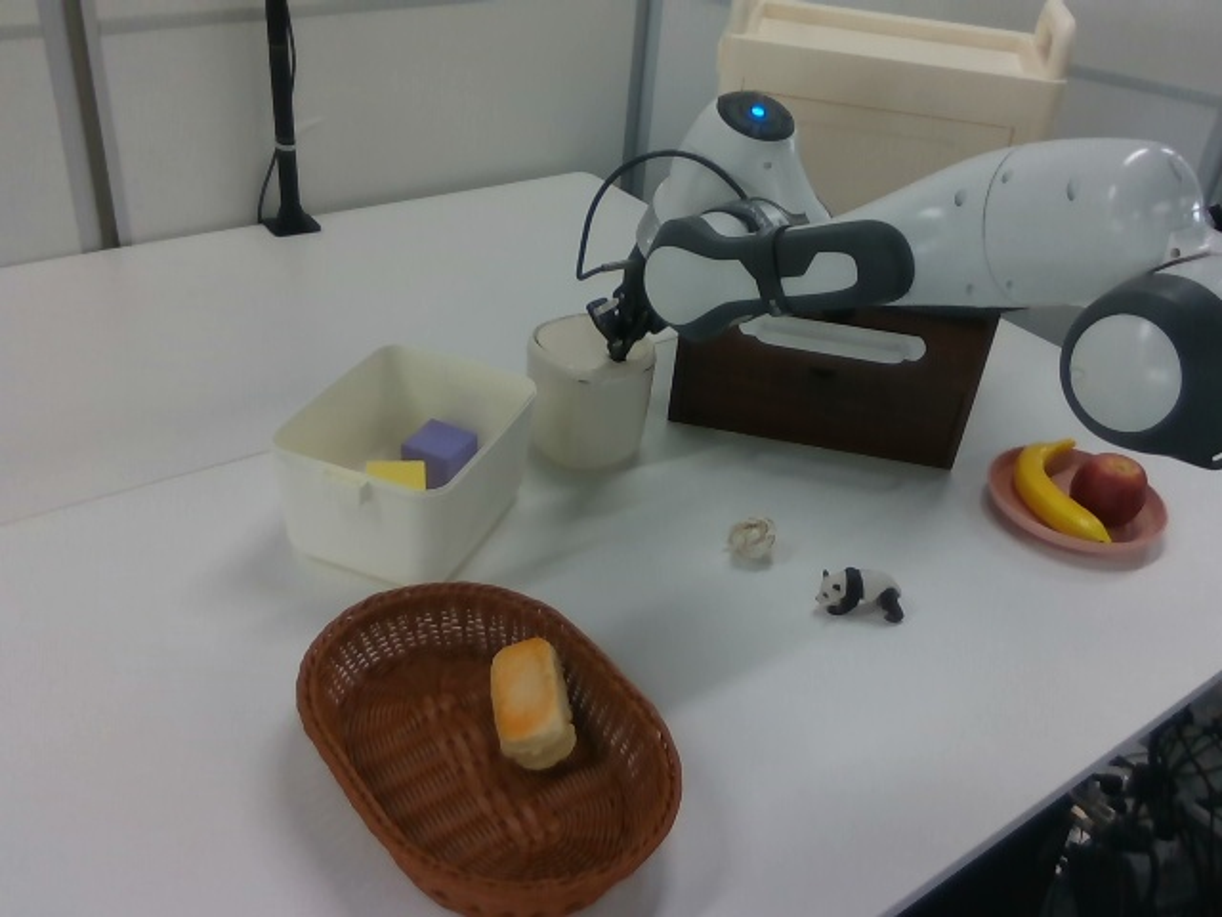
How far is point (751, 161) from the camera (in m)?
0.965
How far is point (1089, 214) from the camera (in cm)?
71.3
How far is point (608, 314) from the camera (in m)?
1.171
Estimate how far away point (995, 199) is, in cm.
76.1
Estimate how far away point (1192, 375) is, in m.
0.630
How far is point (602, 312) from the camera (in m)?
1.165
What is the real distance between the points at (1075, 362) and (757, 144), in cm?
37.5
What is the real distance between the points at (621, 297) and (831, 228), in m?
0.358
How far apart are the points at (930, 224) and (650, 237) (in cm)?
34.0
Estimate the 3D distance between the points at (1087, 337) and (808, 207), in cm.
35.7
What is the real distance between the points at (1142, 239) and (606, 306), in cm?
56.6
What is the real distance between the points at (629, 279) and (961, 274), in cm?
41.3
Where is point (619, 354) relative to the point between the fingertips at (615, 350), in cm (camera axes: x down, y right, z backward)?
0.6, 0.4, 1.6
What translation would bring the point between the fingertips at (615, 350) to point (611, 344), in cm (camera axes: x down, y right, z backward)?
-0.4, -0.4, 2.3
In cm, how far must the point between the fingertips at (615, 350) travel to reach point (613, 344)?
2.7
